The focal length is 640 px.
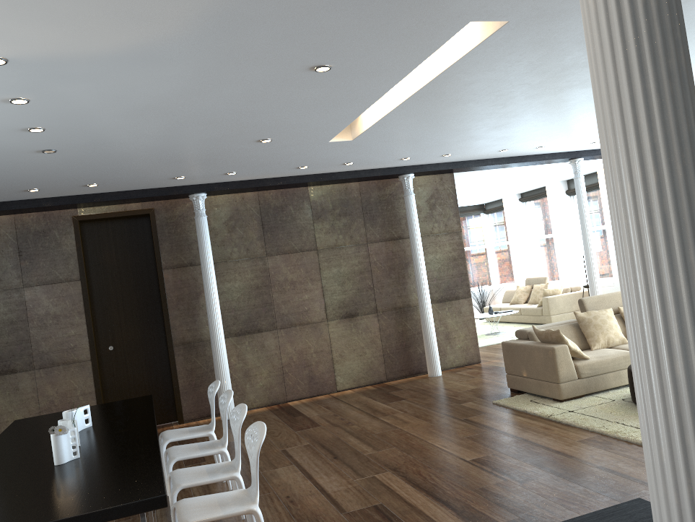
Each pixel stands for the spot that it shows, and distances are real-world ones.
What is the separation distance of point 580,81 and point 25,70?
4371mm

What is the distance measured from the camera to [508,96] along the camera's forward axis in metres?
5.76

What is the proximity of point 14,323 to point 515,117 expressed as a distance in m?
6.29

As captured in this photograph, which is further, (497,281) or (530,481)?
(497,281)

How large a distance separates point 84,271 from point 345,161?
3529 mm

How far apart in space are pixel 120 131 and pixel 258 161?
2.19m

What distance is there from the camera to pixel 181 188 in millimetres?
8007

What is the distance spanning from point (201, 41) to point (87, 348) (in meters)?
5.54

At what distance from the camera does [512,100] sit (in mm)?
5947

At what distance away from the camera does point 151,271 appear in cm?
847

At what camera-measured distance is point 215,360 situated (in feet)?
26.8

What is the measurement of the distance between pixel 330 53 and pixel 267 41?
494 millimetres

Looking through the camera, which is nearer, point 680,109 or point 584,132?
point 680,109

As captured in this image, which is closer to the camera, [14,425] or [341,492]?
[341,492]

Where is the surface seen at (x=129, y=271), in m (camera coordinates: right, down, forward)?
(-2.85, 0.13, 8.39)

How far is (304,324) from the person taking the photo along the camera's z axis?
8820 mm

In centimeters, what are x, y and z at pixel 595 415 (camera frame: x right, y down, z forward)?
(226, 141, 584)

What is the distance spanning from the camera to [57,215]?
313 inches

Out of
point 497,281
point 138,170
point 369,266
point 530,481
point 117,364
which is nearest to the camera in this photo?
point 530,481

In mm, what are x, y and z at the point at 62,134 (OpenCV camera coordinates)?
(-2207, -978, 4967)

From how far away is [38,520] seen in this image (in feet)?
9.32

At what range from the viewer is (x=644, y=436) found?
1132 millimetres

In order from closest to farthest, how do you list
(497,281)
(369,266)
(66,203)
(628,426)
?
(628,426)
(66,203)
(369,266)
(497,281)
